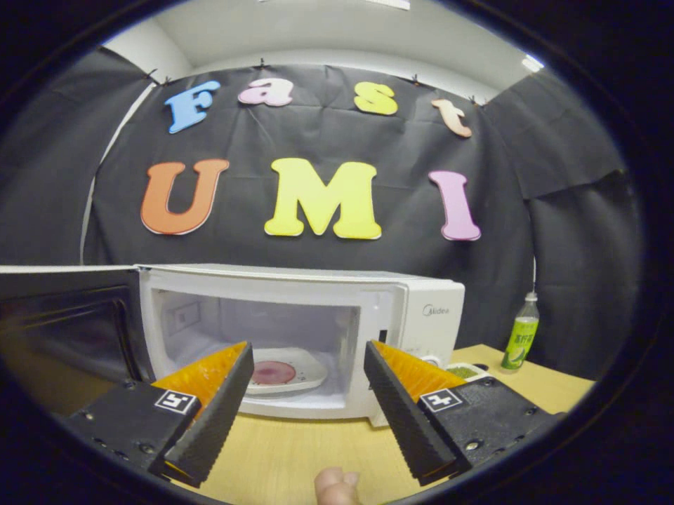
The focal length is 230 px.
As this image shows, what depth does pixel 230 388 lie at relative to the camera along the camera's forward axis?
8.5 cm

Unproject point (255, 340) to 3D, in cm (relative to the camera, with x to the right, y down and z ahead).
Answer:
(-18.4, 23.7, 46.8)

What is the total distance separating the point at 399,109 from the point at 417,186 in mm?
454

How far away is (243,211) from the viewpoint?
61.1 centimetres

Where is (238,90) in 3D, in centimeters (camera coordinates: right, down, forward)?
(-35.0, -74.3, 60.5)

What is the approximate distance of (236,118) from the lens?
0.61 meters

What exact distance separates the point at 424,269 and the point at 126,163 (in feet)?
3.48

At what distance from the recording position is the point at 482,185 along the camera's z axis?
0.73m

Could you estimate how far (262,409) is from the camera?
0.24 metres

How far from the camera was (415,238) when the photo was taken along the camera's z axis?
675 mm

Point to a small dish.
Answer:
(463, 370)

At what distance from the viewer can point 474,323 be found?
668 mm

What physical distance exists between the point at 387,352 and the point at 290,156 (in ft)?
2.36

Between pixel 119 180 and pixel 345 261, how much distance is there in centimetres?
79.9

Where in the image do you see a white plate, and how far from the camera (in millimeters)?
[305, 379], 301 millimeters

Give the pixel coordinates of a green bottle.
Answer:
(521, 342)

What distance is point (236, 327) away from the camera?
1.531 feet

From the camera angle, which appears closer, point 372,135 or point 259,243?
point 259,243

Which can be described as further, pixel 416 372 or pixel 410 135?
pixel 410 135

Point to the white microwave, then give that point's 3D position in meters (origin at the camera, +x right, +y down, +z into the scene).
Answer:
(426, 308), at (0.099, 0.068, 0.224)

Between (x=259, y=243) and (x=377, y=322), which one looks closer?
(x=377, y=322)
